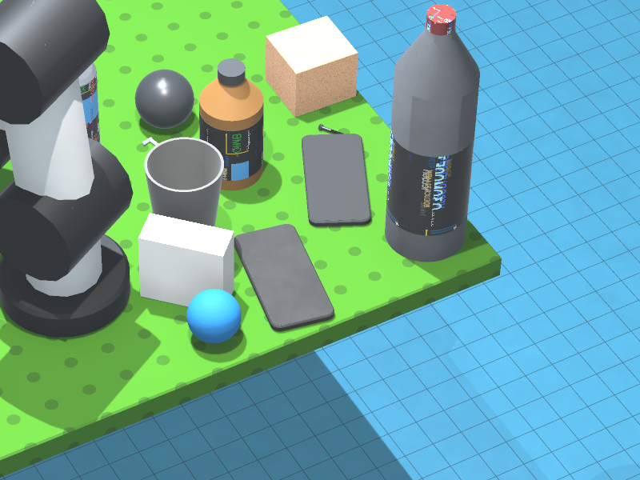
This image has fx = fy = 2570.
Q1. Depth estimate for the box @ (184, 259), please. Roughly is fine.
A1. 2.7 m.

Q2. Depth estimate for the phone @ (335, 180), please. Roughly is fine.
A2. 2.8 m.

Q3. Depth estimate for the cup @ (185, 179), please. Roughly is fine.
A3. 2.8 m.

